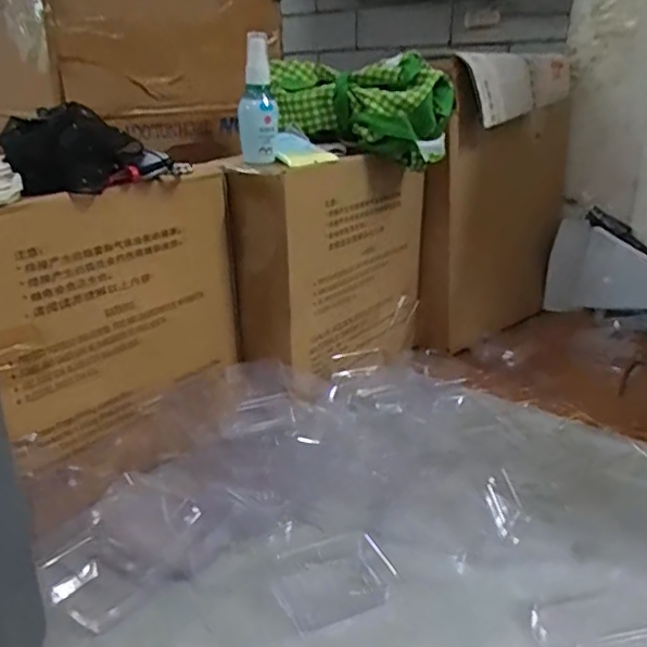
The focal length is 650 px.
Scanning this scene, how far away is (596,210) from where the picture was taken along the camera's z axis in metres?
1.01

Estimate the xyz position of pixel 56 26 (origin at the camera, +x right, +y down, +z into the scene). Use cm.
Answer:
(-29.9, -33.3, 73.2)

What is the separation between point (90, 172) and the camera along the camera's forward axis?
537 millimetres

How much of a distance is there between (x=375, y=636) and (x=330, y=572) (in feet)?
0.20

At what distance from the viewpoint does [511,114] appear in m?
0.86

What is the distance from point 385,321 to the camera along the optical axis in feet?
2.71

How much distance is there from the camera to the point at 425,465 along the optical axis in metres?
0.62

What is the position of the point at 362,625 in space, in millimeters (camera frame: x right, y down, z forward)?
(27, 209, 453)

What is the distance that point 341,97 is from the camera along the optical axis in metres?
0.73

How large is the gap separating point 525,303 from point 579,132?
0.29 m

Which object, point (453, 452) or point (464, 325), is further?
point (464, 325)

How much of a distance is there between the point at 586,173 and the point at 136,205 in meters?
0.80

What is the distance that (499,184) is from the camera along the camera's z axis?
0.93m

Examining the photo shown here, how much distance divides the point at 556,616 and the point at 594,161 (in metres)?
0.81

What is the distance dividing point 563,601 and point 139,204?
1.497 feet

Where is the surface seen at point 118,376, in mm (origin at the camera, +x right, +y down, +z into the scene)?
(-184, 47, 586)

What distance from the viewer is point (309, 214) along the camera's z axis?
2.120 feet

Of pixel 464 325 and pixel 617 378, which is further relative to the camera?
pixel 464 325

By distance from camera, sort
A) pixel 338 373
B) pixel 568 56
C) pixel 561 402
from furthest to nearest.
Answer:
pixel 568 56 → pixel 561 402 → pixel 338 373

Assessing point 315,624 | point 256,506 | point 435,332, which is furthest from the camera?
point 435,332

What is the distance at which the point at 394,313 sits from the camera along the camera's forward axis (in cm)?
84.2

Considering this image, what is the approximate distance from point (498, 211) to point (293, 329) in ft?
1.42

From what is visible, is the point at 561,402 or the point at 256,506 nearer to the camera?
the point at 256,506
